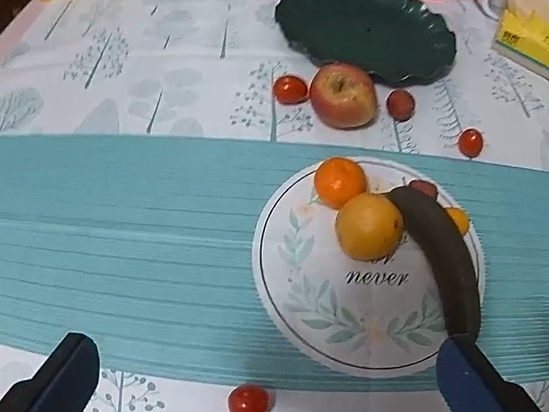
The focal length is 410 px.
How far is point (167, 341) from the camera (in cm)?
30.0
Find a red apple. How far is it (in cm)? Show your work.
Position in the image: (343, 96)
Opposite edges: (308, 97), (376, 97)
Size in the image = 376 - 308 = 68 px
True size ≈ 6.6 cm
Depth = focal length × true size / size in the image = 410 × 6.6 / 68 = 39.8 cm
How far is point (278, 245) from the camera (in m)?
0.344
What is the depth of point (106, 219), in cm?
35.5
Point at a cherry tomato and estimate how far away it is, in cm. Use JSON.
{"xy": [249, 402], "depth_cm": 25.9}
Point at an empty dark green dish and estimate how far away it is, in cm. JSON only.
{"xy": [365, 29], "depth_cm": 50.4}
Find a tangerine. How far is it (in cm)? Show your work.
Position in the image: (339, 182)
Opposite edges: (316, 195), (360, 166)
Size in the image = √((360 - 316)² + (195 - 166)²) = 53 px
True size ≈ 4.4 cm
Depth = focal length × true size / size in the image = 410 × 4.4 / 53 = 34.0 cm
